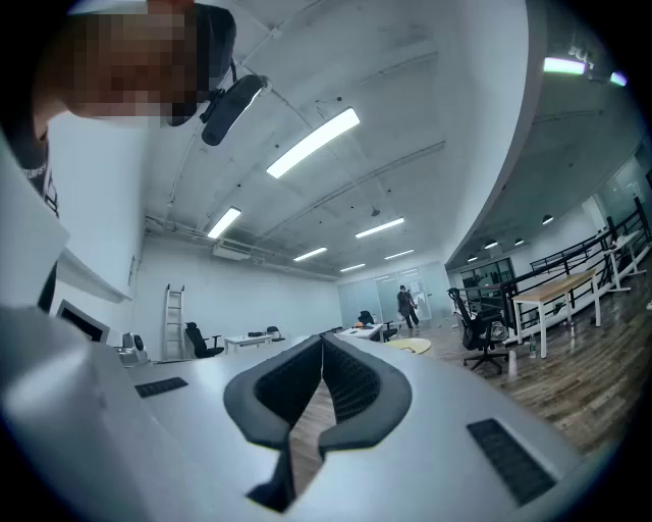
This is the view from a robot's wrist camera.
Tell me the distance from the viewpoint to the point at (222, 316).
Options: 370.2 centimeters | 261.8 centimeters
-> 370.2 centimeters
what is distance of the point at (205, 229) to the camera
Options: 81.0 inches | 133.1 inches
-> 133.1 inches
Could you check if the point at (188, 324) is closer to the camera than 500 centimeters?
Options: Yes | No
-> Yes
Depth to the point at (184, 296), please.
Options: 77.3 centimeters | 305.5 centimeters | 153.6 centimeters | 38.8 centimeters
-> 305.5 centimeters
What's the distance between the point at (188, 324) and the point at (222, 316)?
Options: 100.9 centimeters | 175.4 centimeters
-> 100.9 centimeters
